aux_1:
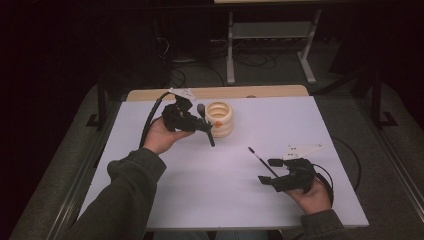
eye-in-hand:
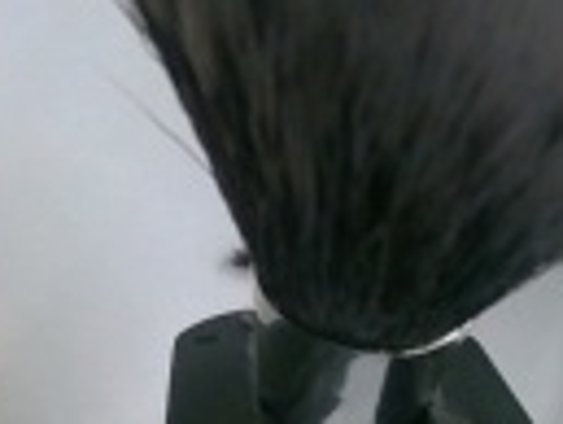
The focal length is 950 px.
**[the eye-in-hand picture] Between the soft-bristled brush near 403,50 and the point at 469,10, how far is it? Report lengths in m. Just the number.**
0.005

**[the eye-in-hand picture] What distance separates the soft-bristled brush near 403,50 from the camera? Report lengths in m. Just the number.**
0.064

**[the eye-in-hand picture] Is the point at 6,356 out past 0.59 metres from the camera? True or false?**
False

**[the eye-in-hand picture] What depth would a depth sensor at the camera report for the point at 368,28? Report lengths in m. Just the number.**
0.064

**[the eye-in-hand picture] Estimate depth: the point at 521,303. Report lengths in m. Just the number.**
0.329

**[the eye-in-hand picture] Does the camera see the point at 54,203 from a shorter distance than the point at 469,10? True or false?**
False

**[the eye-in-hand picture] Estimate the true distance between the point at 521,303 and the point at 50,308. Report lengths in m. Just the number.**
0.159

